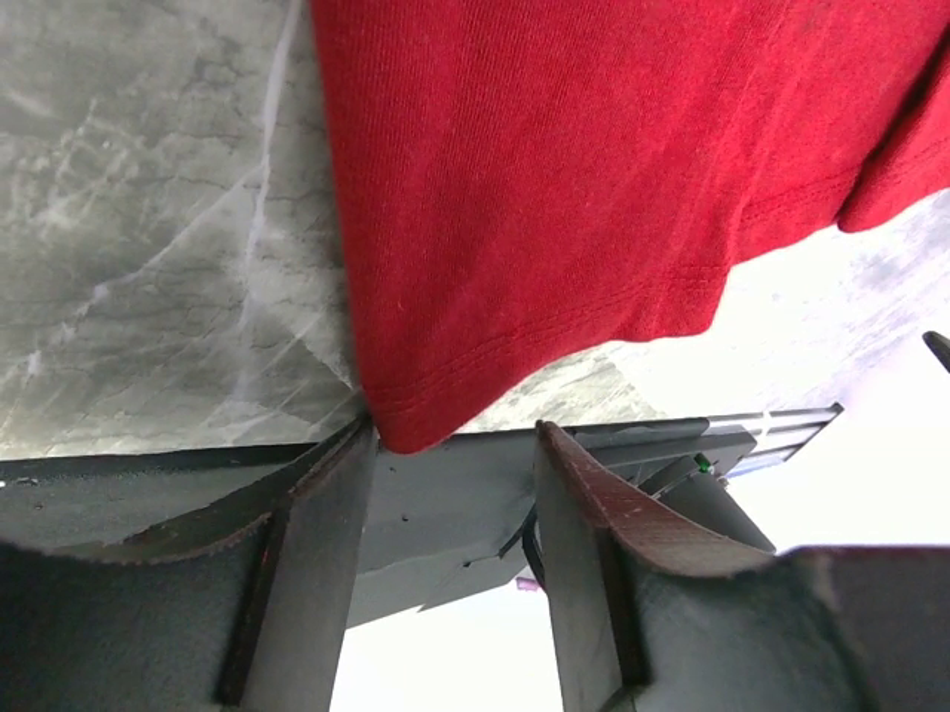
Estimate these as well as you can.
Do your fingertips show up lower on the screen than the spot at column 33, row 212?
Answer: Yes.
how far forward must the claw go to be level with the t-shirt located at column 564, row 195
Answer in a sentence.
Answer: The forward offset of the t-shirt located at column 564, row 195 from the gripper's fingertips along the approach axis is 2.1 cm.
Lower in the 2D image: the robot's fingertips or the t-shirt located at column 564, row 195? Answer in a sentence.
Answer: The robot's fingertips are lower in the 2D image.
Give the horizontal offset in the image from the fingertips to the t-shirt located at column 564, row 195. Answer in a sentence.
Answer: The arm's lateral step to align the jaws with the t-shirt located at column 564, row 195 is 2.4 cm to the right.
